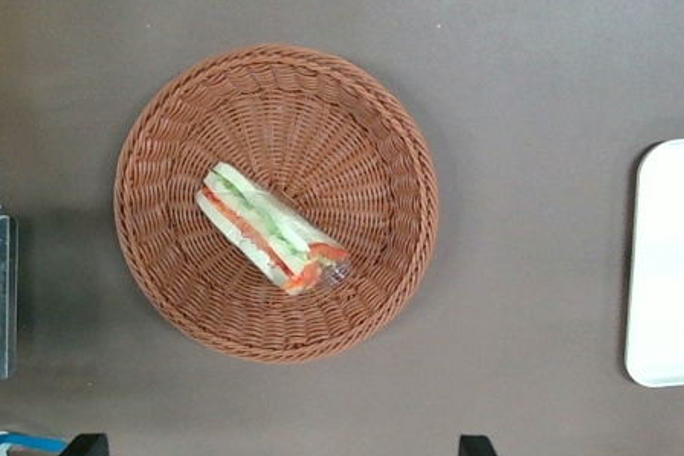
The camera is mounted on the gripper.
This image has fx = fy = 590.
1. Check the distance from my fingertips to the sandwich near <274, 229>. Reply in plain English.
The straight-line distance between the gripper tips and the sandwich near <274, 229> is 13.5 inches.
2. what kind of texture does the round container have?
woven, wicker-like
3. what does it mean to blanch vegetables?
boil briefly, then chill in ice water
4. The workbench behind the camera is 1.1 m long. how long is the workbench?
The workbench is 1.1 m long.
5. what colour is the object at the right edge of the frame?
It's white.
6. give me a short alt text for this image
A wrapped sandwich lies in a round basket on a plain grey-brown surface, seen from above.
